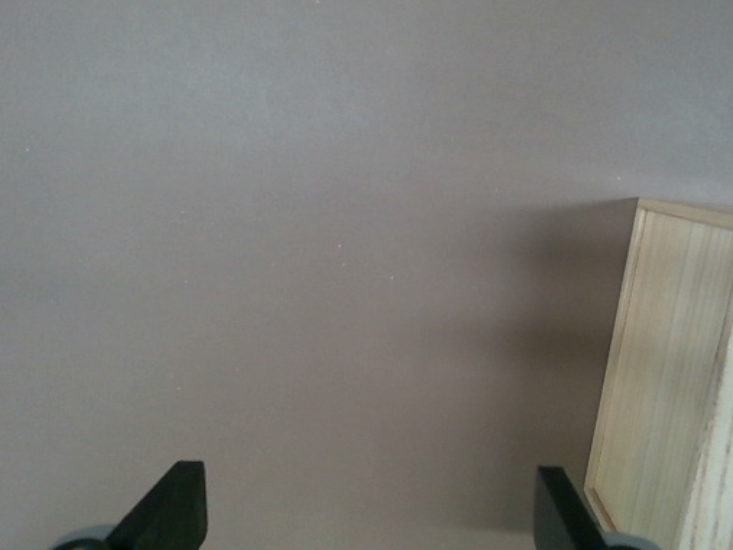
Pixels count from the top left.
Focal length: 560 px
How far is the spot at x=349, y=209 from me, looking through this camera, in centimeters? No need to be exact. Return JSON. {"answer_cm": 60}
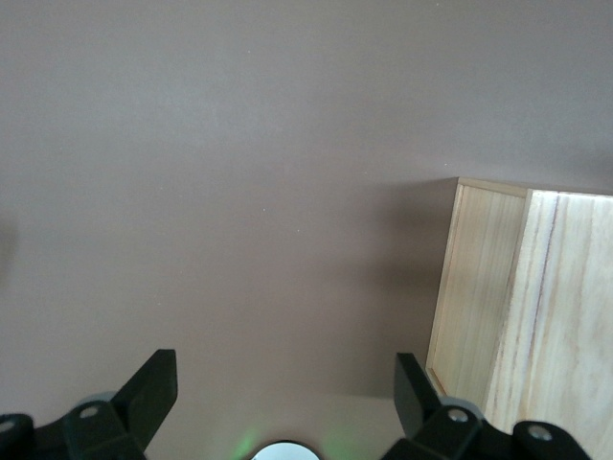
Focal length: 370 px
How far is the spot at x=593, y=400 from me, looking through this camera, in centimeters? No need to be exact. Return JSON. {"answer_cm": 44}
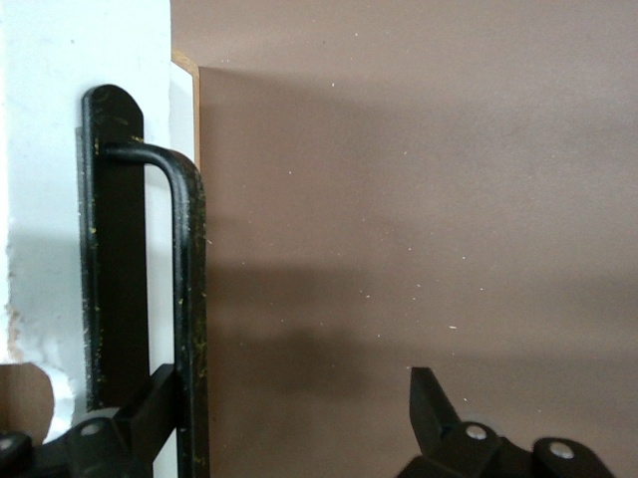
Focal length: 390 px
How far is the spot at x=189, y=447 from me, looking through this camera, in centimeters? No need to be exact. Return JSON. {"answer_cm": 13}
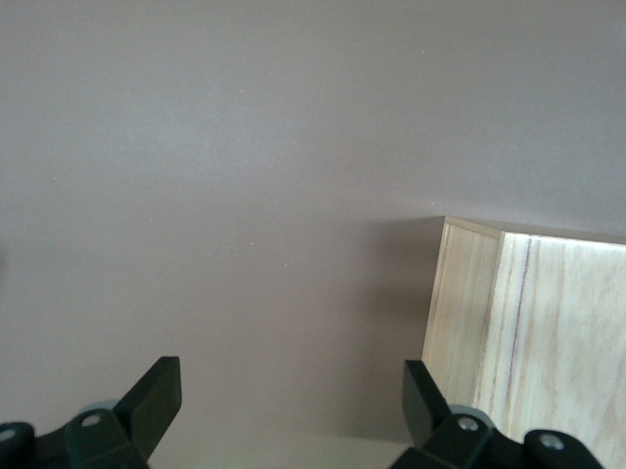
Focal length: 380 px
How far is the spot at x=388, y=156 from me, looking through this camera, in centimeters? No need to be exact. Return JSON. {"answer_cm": 61}
